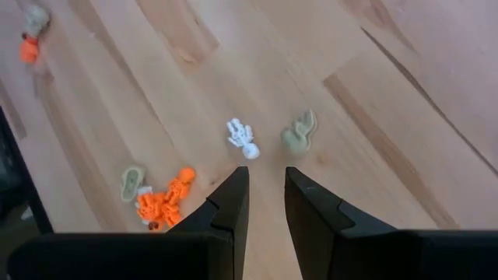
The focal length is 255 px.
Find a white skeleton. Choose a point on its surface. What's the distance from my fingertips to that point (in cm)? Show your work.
Where the fingertips would meet: at (271, 181), depth ≈ 10.9 cm
White skeleton: at (243, 139), depth ≈ 19.6 cm
Forward = object depth - fingertip depth = 19.6 - 10.9 = 8.7 cm
Right of the fingertips ≈ -1.3 cm
Down from the fingertips ≈ -1.7 cm
Straight-line distance = √(forward² + right² + down²) = √(8.7² + (-1.3)² + (-1.7)²) = 9.0 cm
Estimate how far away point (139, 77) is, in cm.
24.5
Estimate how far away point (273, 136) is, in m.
0.20
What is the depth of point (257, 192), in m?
0.20
